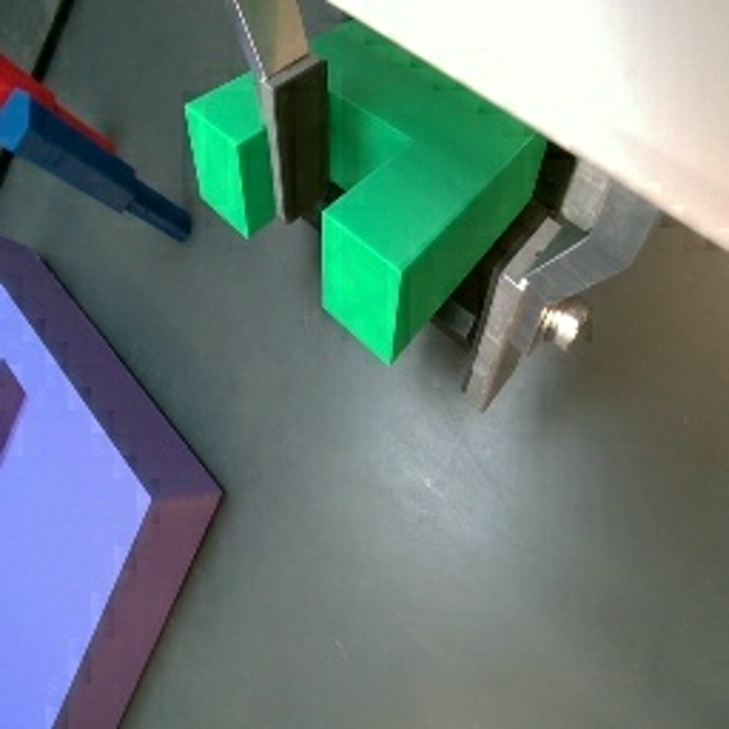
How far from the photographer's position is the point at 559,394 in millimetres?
189

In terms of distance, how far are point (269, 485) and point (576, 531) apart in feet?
0.488

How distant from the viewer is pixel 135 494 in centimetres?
20.4

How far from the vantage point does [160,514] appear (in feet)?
0.687

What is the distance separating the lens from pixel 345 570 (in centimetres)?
21.8

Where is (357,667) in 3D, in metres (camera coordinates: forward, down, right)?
(0.210, 0.107, 0.001)

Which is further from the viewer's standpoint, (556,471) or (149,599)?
(149,599)

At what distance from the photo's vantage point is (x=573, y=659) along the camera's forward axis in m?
0.177

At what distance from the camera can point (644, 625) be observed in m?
0.169

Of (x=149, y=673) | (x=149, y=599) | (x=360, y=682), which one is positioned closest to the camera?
(x=360, y=682)

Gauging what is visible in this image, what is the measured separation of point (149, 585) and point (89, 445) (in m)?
0.061

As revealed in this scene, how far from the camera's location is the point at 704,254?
0.174 metres

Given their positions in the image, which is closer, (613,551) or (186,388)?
(613,551)

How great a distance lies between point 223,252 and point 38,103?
102 mm

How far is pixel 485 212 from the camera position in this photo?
15.5cm

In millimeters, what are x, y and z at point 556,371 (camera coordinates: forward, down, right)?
(191, 1, 86)

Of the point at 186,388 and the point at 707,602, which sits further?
the point at 186,388

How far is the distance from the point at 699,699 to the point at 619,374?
0.092 metres

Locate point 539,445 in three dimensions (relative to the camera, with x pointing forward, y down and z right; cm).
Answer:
(19.0, 2.5, 7.9)

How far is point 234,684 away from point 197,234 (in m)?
0.197

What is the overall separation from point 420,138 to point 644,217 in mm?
90

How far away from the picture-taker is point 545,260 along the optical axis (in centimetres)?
10.3

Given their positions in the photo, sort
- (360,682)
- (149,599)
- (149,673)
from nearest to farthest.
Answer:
(360,682) < (149,599) < (149,673)
